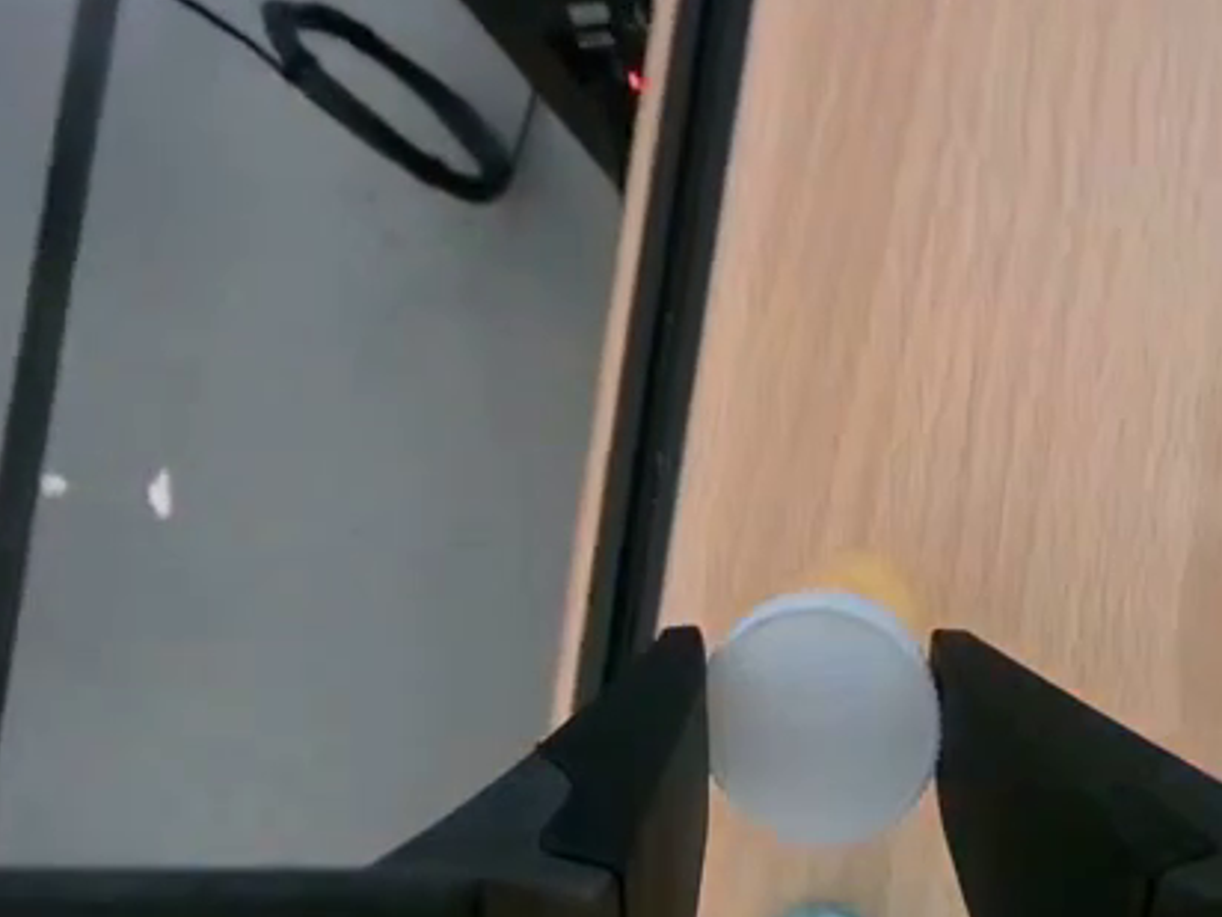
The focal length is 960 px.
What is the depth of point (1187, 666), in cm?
16.2
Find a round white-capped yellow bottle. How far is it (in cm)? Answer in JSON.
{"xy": [820, 728], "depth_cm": 9.8}
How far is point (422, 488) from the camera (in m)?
1.151
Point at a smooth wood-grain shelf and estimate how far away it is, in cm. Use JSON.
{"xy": [1205, 422], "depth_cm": 16.5}
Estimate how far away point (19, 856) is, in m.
1.246
